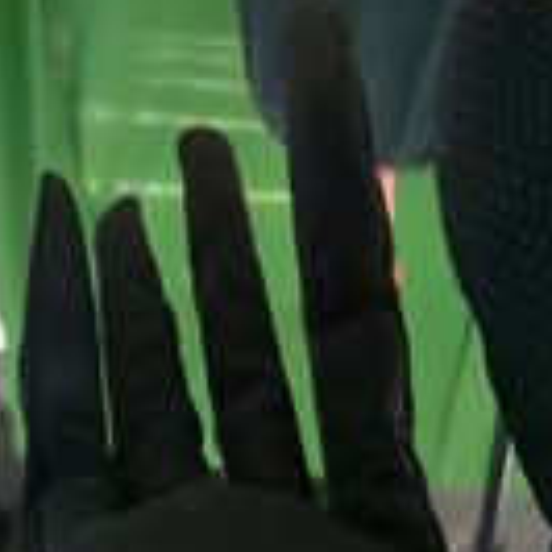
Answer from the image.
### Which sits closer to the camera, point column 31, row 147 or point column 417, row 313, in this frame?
Of point column 417, row 313 and point column 31, row 147, the one nearer the lens is point column 31, row 147.

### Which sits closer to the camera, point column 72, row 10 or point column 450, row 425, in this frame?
Of point column 450, row 425 and point column 72, row 10, the one nearer the lens is point column 72, row 10.

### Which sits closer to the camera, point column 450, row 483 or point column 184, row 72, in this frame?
Of point column 184, row 72 and point column 450, row 483, the one nearer the lens is point column 184, row 72.

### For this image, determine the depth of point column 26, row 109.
The distance between the lens and point column 26, row 109 is 4.0 feet.

